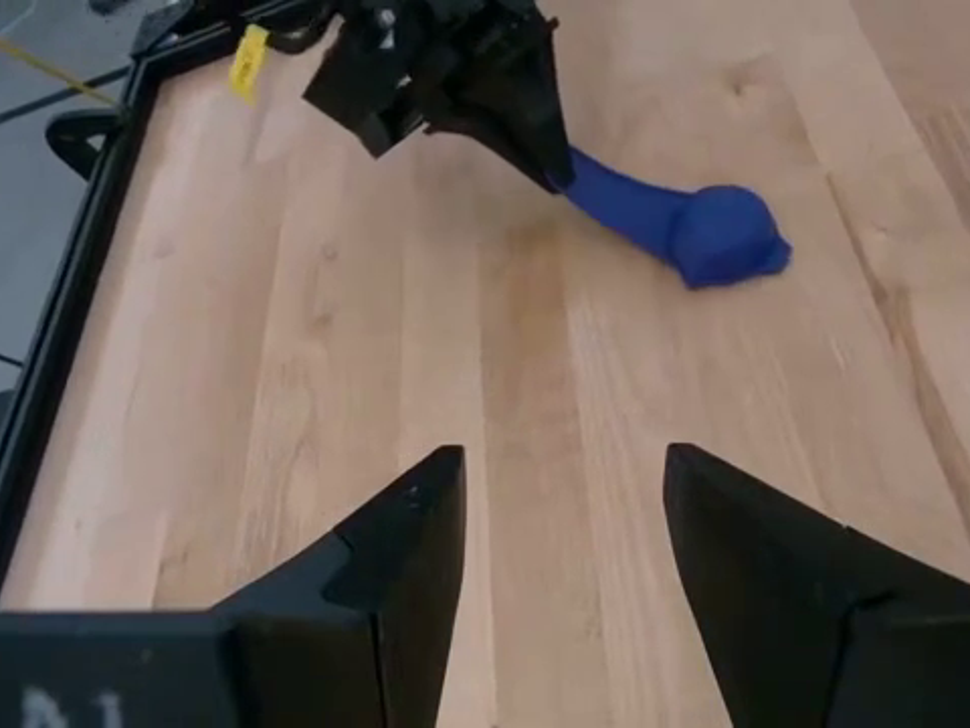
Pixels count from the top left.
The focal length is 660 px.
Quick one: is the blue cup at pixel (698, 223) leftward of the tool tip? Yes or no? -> no
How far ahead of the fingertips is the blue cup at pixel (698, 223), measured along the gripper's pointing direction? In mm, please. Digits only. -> 219
